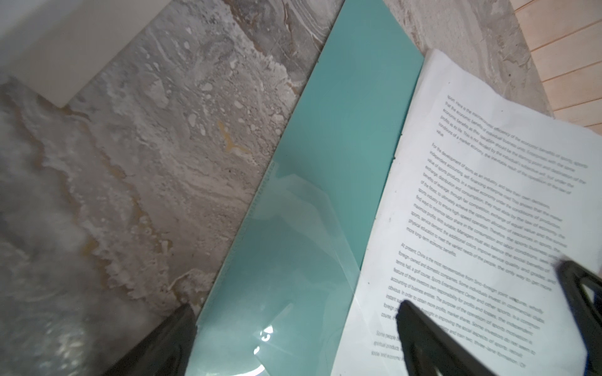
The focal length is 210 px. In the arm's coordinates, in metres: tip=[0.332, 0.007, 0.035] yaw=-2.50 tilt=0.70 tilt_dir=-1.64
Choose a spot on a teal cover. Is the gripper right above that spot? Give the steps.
Teal cover: pixel (270, 324)
Going straight down, the gripper lands at: (271, 292)
Error right in the picture ≈ 0.000 m
Error up in the picture ≈ -0.016 m
Picture right, in the arm's axes = (cos(yaw), sin(yaw)) = (cos(-2.50), sin(-2.50)) = (-0.801, -0.598)
Picture up, in the arm's axes = (-sin(yaw), cos(yaw)) = (0.598, -0.801)
Move = error right × picture right + error up × picture up = 0.000 × (-0.801, -0.598) + (-0.016) × (0.598, -0.801) = (-0.010, 0.013) m
Target = tip + move = (0.332, 0.007) + (-0.010, 0.013) = (0.322, 0.020) m
Length of the move = √((-0.010)² + 0.013²) = 0.016 m
Lined up (within 0.02 m)? 0.016 < 0.02, so yes
